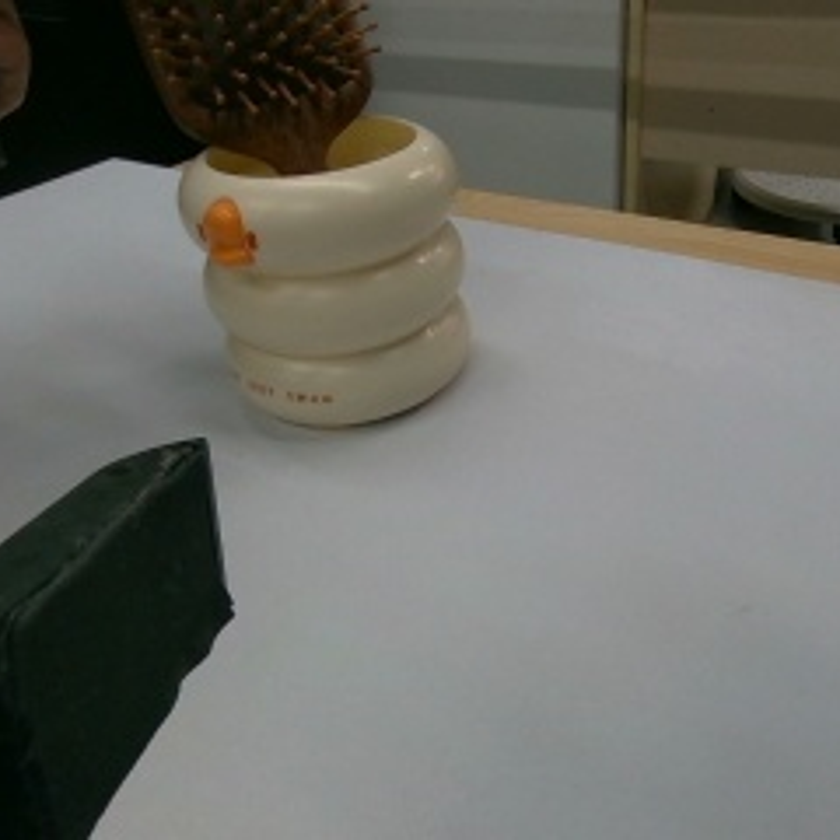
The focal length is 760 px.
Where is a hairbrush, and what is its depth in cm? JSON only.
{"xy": [260, 61], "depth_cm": 26.9}
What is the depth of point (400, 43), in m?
1.60
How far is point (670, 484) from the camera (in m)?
0.27
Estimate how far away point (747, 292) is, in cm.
37.7
